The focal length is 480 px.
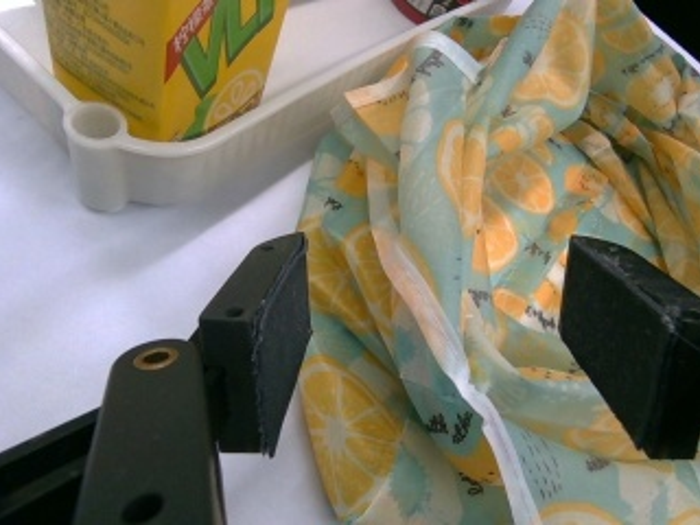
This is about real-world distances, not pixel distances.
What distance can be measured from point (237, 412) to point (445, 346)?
0.188 ft

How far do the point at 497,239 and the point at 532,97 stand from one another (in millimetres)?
69

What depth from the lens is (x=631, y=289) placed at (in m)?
0.08

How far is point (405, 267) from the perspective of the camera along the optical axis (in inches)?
5.09

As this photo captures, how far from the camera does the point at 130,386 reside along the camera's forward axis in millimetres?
65

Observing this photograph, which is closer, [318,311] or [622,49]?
[318,311]

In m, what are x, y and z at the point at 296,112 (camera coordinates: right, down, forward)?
(-0.021, -0.059, 0.190)

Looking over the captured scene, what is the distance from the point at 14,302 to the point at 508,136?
0.594ft

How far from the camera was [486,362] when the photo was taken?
0.12 m

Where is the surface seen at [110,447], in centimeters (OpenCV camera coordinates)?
(-2.7, 2.1, 5.5)

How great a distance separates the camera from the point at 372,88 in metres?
0.17

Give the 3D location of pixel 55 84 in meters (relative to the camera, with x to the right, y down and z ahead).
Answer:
(-0.088, -0.053, 0.149)

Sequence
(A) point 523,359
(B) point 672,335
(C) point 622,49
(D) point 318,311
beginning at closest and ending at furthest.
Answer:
(B) point 672,335, (A) point 523,359, (D) point 318,311, (C) point 622,49

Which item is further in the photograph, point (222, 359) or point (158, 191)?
point (158, 191)

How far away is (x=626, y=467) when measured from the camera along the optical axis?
0.451 ft

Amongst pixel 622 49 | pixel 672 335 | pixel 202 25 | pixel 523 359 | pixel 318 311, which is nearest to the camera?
pixel 672 335

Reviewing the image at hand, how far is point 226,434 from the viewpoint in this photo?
7.5 cm

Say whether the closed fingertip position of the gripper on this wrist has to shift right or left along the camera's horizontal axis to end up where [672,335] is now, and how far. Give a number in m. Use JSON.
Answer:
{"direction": "right", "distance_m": 0.029}

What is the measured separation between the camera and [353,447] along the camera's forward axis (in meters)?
0.15

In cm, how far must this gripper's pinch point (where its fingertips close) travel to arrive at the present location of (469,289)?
4.4

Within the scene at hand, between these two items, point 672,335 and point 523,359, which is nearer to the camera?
point 672,335

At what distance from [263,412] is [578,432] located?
10.2cm

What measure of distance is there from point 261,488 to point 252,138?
4.70 inches

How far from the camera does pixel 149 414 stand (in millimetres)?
60

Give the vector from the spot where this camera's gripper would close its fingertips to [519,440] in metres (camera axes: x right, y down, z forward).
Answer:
(0.025, 0.044, 0.009)

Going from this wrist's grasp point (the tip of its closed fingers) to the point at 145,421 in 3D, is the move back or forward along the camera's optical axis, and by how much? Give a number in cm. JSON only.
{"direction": "back", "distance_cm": 5.1}

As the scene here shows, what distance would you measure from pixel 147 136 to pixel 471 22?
0.18m
